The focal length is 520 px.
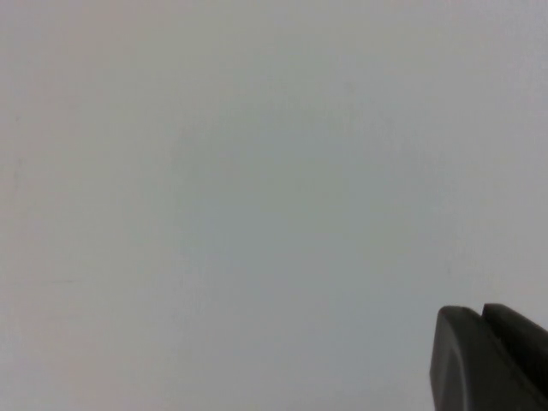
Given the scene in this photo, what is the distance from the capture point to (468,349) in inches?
3.65

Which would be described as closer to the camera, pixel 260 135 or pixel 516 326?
pixel 516 326

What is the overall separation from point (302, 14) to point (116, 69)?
130 millimetres

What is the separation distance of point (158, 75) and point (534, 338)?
306 mm

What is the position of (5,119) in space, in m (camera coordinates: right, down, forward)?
(-0.180, -0.061, 0.350)

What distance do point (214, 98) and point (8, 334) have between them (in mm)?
214

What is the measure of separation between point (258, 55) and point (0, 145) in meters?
0.18

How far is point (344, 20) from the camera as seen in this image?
0.35m

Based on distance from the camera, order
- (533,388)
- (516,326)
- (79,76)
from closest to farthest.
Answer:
(533,388)
(516,326)
(79,76)

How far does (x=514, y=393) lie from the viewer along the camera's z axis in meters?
0.08

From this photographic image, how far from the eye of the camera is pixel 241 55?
35.3 cm

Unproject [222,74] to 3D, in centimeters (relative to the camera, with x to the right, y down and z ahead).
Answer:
(-3.6, -9.2, 35.3)

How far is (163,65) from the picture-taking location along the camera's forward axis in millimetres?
351

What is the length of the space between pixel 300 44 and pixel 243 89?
0.05 m

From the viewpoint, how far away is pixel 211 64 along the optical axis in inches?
13.87

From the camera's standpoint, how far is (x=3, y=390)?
0.36 m

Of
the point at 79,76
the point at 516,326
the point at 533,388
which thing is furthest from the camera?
the point at 79,76

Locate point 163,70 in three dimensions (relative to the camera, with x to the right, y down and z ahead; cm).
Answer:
(-7.6, -9.4, 35.2)

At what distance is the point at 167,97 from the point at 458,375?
0.978 feet

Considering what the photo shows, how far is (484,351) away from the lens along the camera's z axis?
0.09 meters

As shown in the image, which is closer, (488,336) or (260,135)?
(488,336)

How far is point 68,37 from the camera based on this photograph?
348 mm

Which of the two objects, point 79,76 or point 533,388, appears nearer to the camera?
point 533,388
